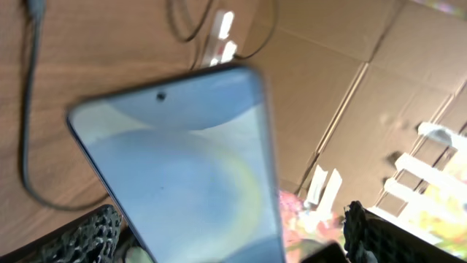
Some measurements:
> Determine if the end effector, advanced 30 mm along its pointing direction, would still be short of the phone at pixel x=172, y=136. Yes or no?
No.
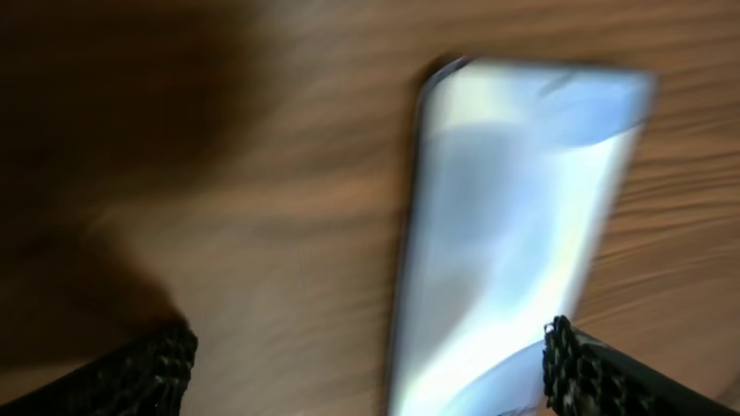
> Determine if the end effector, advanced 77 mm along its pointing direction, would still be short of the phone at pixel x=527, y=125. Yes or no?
No.
